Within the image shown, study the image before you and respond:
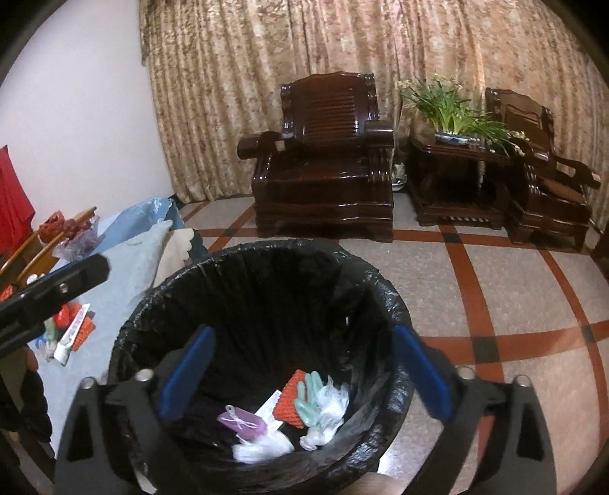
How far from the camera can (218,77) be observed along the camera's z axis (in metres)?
1.56

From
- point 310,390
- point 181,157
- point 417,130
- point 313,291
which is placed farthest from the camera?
point 181,157

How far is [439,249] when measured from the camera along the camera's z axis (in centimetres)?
107.0

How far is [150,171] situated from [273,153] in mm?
1671

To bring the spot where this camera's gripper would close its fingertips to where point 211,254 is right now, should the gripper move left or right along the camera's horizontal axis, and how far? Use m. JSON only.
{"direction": "left", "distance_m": 0.140}

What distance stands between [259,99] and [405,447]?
7.617ft

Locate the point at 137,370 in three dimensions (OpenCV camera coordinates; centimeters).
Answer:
(-20.4, 13.5, 20.7)

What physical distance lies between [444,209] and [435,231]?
149 millimetres

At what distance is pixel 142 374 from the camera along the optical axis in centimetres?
6.2

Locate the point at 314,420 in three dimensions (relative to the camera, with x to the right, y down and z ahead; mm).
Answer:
(16, 248, 297)

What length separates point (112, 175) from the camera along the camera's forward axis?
5.010ft

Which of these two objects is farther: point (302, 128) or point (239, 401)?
point (302, 128)

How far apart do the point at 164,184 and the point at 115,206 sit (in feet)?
2.35

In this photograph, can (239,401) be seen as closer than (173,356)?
No

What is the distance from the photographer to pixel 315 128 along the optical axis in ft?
4.92

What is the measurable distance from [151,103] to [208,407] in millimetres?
2894

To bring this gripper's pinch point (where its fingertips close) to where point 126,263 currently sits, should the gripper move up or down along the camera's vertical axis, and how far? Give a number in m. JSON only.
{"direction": "up", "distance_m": 0.028}

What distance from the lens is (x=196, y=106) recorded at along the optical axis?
68.50 inches

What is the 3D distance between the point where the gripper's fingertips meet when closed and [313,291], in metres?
0.18

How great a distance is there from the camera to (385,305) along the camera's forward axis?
8.50 inches

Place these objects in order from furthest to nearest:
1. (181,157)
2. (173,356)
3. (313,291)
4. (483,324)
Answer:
1. (181,157)
2. (483,324)
3. (313,291)
4. (173,356)

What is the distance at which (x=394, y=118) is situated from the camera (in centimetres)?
140.3

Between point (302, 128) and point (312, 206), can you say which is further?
point (302, 128)

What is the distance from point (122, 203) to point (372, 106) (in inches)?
90.54

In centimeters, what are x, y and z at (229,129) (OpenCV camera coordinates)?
(-70.0, -121.8, 186.7)

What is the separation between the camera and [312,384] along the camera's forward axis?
364 millimetres

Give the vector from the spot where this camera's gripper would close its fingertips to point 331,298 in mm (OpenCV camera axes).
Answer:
(32, 11, 153)
